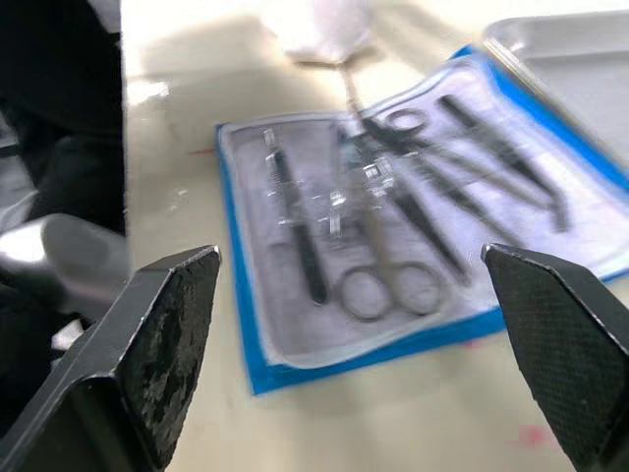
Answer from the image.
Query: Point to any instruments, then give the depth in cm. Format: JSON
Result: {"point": [417, 213], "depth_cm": 18.9}
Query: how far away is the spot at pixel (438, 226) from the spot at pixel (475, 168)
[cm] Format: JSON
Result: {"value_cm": 4.9}
